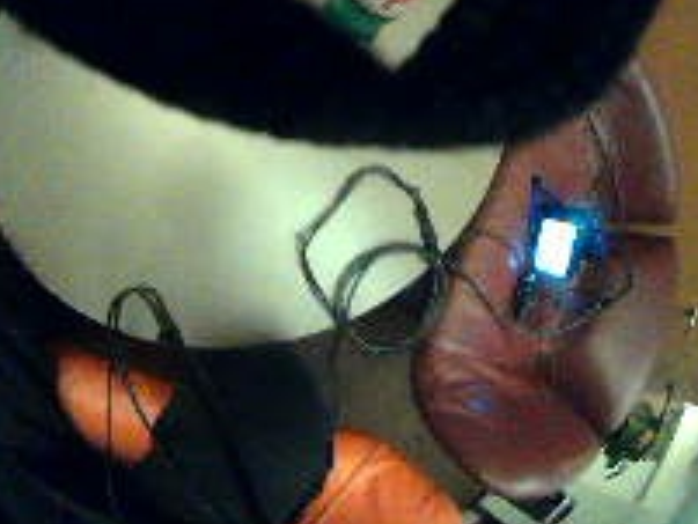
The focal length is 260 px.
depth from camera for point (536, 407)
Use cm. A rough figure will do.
36

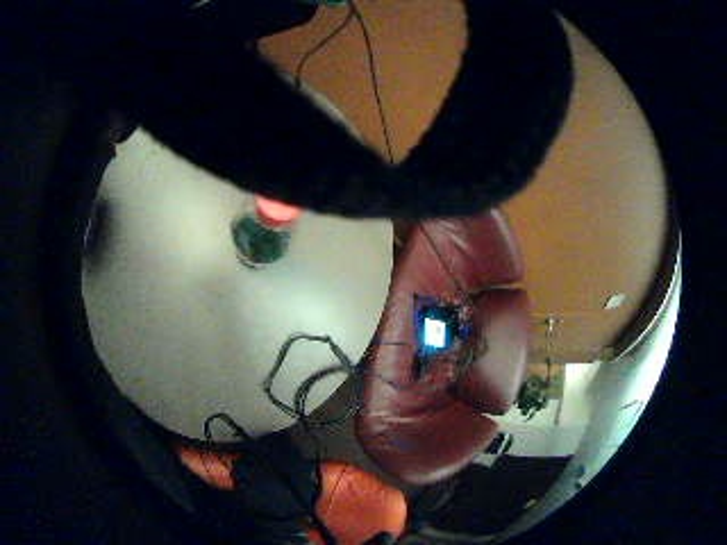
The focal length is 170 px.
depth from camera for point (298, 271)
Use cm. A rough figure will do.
31

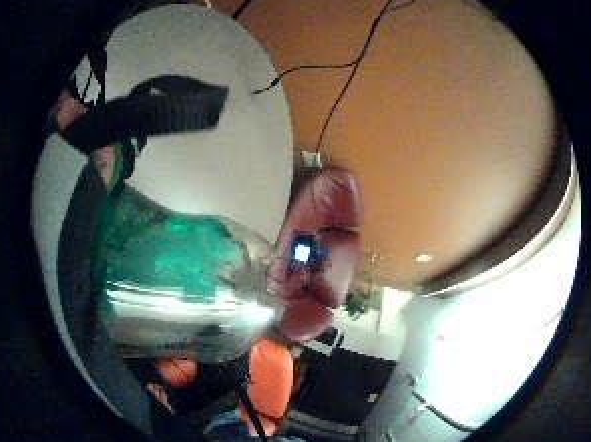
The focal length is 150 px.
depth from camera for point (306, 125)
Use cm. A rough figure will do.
64

